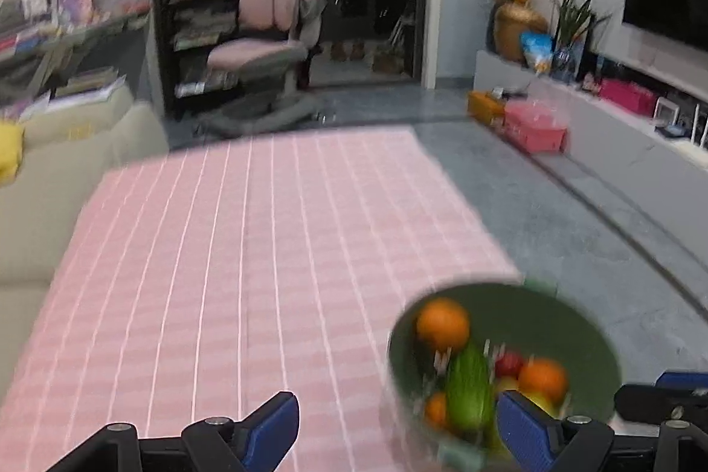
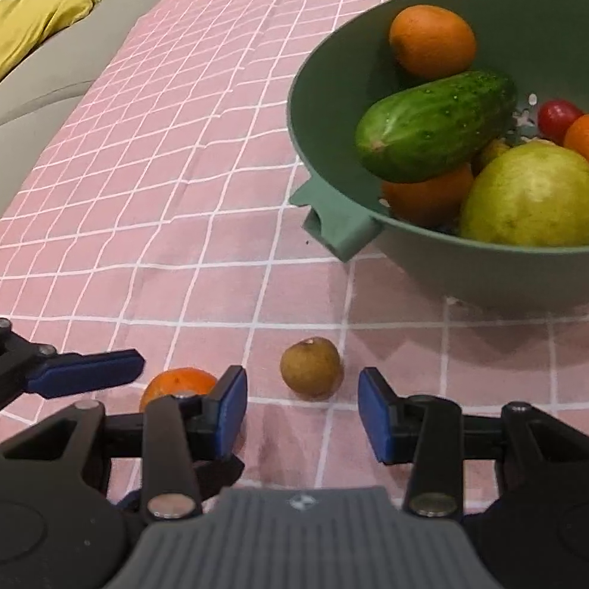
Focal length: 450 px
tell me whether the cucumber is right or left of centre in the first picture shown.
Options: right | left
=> right
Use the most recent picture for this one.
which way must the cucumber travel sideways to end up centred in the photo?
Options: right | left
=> left
